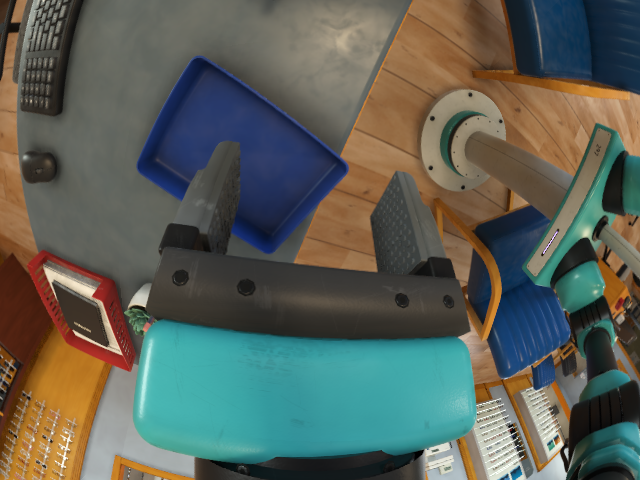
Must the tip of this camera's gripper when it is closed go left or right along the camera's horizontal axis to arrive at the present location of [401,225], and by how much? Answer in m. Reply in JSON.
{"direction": "right", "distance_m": 0.039}

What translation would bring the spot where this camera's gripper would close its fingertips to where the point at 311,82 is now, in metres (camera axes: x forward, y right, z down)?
(0.144, -0.007, -0.163)

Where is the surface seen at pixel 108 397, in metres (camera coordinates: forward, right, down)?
(1.495, -1.985, 1.478)

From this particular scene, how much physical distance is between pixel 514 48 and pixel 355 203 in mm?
1022

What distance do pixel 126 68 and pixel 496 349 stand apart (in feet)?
5.090

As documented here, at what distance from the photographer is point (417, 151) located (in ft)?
3.705

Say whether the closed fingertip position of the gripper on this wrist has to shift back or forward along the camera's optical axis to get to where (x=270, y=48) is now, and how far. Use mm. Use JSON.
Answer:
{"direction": "forward", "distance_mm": 114}

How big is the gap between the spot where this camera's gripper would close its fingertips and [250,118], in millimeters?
218

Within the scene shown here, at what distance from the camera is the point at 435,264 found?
0.288 ft

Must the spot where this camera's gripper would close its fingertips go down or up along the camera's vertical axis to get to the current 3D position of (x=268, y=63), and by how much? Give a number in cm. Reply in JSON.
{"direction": "up", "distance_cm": 18.3}

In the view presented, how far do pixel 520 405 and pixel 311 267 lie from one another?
18.630 ft

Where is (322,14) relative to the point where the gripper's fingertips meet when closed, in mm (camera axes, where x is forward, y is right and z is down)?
(93, 6, -238)

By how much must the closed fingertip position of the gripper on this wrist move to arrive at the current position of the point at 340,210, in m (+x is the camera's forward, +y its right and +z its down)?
(1.157, 0.107, -0.120)

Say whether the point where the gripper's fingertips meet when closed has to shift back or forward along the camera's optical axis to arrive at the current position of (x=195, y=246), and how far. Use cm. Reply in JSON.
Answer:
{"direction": "back", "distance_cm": 5.5}

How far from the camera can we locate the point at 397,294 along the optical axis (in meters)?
0.071

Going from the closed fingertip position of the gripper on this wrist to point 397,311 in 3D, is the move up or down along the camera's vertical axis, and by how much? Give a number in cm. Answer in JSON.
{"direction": "down", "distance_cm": 4.9}

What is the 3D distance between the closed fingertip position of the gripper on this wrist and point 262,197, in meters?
0.239

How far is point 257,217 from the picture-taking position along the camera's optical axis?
36.9 cm

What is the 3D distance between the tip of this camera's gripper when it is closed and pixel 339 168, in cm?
20.3

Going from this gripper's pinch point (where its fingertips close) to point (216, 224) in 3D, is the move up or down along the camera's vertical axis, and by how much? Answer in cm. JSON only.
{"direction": "down", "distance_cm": 2.4}
